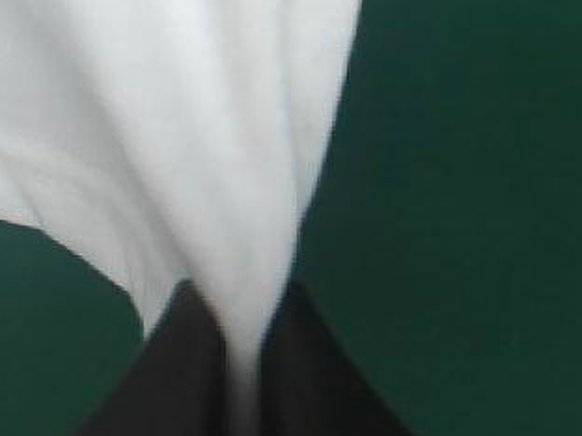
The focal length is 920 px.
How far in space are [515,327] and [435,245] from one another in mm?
20

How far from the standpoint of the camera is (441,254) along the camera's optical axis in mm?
160

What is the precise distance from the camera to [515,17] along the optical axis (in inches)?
5.32

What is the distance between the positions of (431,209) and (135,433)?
0.08m

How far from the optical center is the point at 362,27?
5.51 inches

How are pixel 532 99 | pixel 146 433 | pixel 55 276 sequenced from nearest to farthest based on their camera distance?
1. pixel 146 433
2. pixel 532 99
3. pixel 55 276

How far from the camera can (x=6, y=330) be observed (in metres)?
0.19

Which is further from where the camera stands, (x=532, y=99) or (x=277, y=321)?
(x=532, y=99)

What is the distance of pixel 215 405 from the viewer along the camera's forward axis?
0.313ft

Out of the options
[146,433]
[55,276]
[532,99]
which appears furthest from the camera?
[55,276]

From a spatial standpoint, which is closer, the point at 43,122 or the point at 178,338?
the point at 178,338

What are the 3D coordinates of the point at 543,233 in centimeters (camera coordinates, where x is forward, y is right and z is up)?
(15.4, 4.1, -0.2)

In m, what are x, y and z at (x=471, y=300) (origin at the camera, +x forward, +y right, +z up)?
(0.164, 0.031, -0.014)

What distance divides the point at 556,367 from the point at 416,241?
0.110ft

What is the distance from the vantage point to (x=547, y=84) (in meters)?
0.14

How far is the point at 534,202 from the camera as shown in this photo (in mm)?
151

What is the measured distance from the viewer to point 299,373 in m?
0.10

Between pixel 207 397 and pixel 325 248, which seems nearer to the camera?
pixel 207 397

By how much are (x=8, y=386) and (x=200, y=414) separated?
127 millimetres

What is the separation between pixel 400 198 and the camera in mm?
155

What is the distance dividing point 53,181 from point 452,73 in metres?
0.07

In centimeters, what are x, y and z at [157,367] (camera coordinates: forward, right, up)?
(9.5, -1.4, -1.5)

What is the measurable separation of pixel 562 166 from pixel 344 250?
3.9cm
